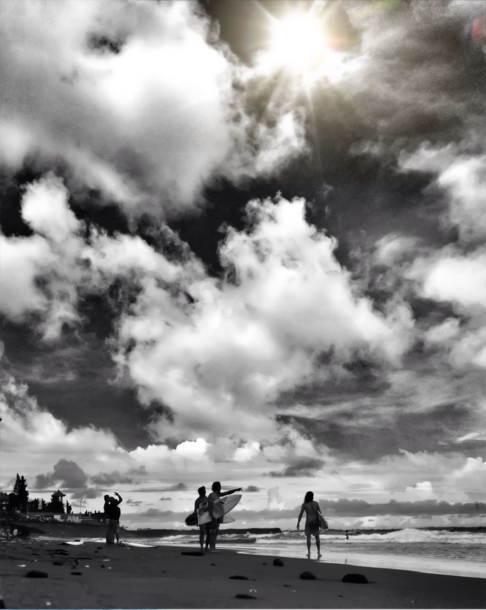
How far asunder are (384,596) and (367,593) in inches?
8.2

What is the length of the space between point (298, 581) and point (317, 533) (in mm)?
4188

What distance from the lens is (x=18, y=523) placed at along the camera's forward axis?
165 feet

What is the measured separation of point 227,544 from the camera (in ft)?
79.4

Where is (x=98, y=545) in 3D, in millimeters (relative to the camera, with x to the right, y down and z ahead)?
(-3560, 5929, 12570)

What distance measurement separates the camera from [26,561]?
21.7ft

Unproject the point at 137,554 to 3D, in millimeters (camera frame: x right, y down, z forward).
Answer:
(-1946, 4608, 9414)

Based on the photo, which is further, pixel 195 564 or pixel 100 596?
pixel 195 564

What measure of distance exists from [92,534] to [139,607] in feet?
179

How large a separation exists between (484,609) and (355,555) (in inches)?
380

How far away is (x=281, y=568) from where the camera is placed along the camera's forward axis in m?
8.04

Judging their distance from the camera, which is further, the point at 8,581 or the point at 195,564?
the point at 195,564

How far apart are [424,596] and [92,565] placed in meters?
4.05

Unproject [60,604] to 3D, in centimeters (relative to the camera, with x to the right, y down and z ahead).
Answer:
(-120, 197, 336)

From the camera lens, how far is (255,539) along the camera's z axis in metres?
36.1

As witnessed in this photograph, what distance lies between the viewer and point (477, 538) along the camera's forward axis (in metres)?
26.7

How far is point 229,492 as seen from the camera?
38.1 ft

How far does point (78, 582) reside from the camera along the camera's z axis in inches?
175

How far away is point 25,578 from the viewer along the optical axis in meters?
4.42

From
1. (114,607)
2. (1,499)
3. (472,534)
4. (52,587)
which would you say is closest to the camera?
(114,607)

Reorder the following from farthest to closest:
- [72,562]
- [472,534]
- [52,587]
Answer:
[472,534], [72,562], [52,587]

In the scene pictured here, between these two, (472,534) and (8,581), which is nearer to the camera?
(8,581)

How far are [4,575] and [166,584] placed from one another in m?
1.47
